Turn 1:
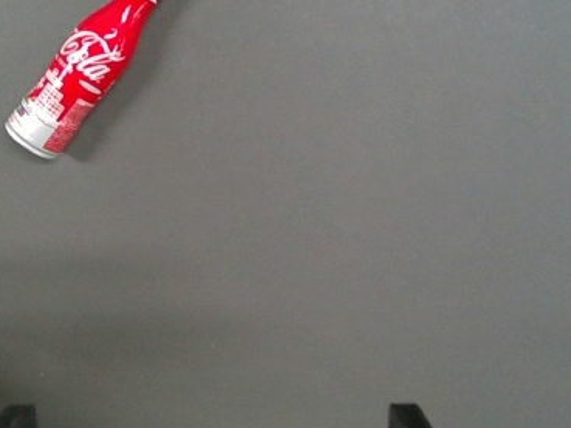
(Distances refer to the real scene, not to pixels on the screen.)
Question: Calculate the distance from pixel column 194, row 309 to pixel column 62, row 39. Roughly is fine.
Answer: The distance is about 0.28 m.

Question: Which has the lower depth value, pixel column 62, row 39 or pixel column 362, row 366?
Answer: That's pixel column 62, row 39.

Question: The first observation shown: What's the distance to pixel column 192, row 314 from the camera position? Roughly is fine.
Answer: Close to 0.59 m.

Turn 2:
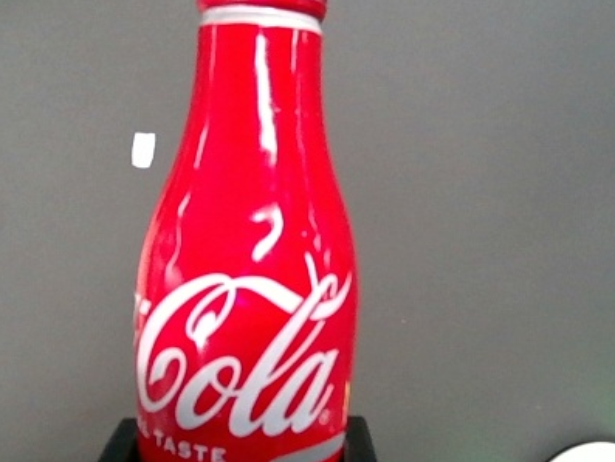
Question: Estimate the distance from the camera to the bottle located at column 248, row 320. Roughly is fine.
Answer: Its depth is about 0.11 m.

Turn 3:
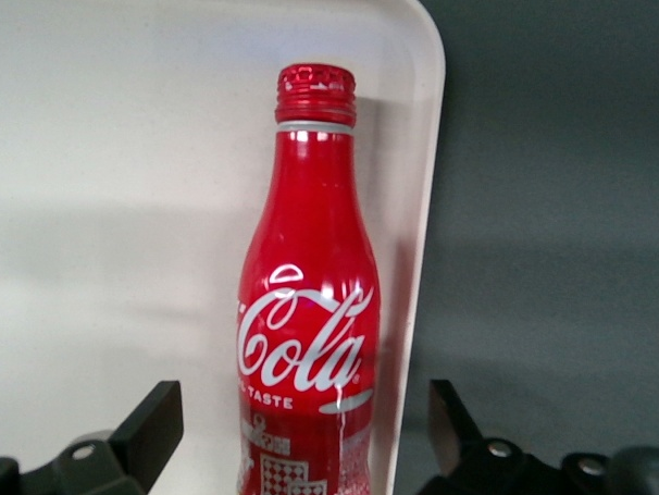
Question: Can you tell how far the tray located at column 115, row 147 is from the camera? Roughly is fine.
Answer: Estimated at 0.18 m.

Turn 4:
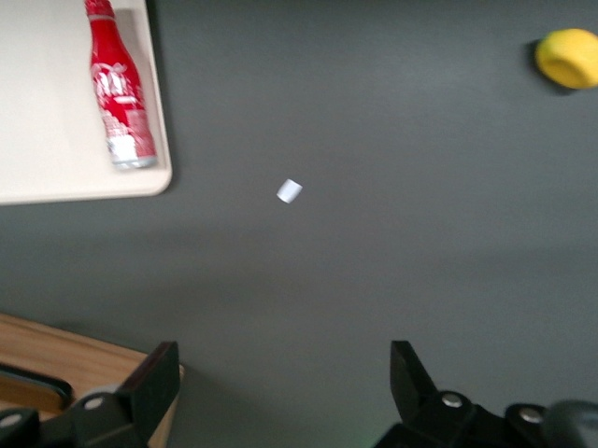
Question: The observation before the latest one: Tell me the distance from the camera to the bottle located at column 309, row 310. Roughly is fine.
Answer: Maybe 0.14 m.

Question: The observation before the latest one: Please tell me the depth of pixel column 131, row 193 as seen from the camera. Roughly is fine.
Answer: Approximately 0.18 m.

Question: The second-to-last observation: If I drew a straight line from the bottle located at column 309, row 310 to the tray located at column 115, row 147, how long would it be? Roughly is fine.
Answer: Best guess: 0.12 m.

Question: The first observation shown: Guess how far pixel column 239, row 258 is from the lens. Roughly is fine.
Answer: That's 0.58 m.

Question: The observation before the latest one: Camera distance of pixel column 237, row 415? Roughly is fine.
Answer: It's 0.19 m away.

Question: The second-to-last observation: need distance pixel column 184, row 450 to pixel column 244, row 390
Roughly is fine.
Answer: Best guess: 0.08 m.

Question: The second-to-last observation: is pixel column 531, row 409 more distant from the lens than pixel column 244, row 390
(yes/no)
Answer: yes

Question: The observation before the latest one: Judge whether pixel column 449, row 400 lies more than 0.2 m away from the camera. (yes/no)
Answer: no

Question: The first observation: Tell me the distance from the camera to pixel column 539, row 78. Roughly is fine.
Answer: I'd estimate 0.55 m.

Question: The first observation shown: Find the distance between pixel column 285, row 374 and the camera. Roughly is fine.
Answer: The camera is 0.61 m from pixel column 285, row 374.

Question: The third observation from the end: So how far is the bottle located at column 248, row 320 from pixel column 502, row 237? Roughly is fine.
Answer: About 0.51 m apart.

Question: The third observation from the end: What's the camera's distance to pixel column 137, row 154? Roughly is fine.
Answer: 0.51 m, roughly.

